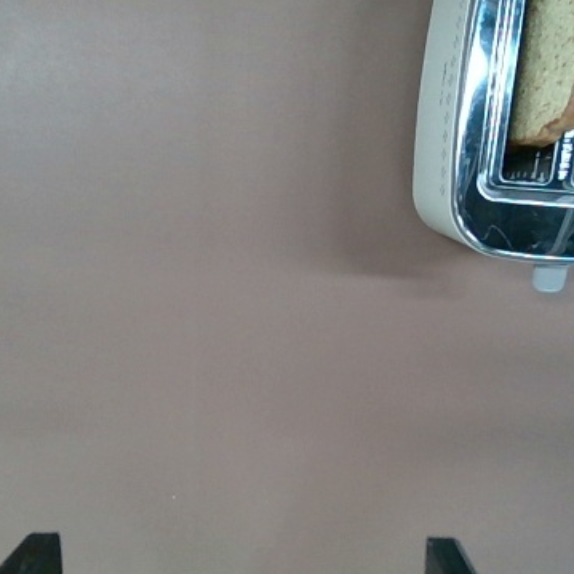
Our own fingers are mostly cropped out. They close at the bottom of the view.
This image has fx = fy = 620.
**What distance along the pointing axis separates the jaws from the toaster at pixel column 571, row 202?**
28.9cm

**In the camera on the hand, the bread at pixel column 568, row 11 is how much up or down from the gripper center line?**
Up: 23.1cm

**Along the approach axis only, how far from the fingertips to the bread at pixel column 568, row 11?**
25.2cm

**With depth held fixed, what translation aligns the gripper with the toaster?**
Right: 21.4cm, then up: 11.5cm

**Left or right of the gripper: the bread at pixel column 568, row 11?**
Right

